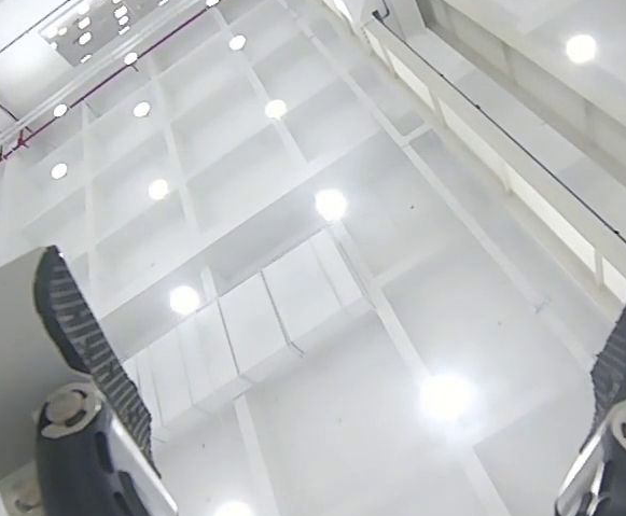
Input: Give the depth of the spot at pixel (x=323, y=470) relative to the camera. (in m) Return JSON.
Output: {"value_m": 5.11}
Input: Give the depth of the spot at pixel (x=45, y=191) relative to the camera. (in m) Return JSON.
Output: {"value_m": 8.87}
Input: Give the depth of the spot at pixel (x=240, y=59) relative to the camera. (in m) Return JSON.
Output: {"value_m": 8.61}
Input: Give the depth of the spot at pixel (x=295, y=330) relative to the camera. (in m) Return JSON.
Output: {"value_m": 6.02}
